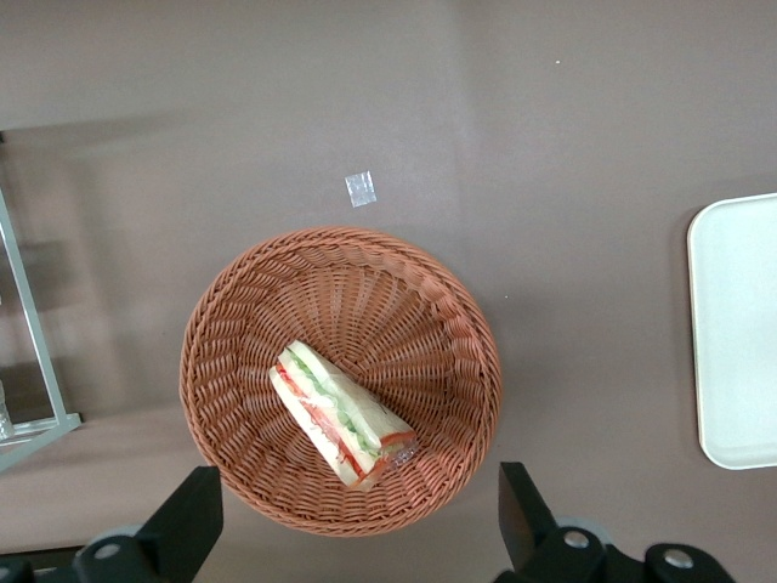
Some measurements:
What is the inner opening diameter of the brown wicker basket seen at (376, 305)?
10.9 inches
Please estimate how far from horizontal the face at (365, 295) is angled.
1°
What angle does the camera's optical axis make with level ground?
82°
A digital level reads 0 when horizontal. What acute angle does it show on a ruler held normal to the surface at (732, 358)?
89°
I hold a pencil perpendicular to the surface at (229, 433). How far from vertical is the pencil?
64°
